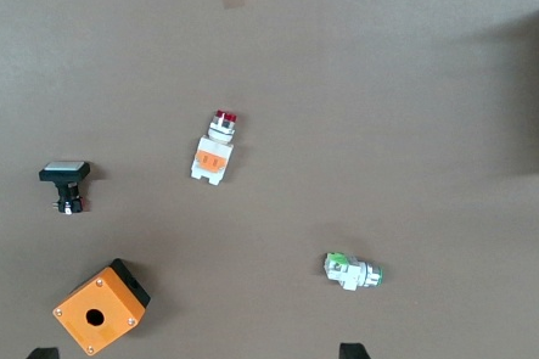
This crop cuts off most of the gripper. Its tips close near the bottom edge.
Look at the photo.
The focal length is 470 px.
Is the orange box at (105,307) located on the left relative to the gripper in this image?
yep
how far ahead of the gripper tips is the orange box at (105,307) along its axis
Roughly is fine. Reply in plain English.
The fingertips would come level with the orange box at (105,307) after a forward move of 36 cm.
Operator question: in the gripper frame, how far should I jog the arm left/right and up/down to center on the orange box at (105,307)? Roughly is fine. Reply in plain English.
The in-plane displacement from the gripper axis to the orange box at (105,307) amounts to 14 cm to the left and 12 cm down.
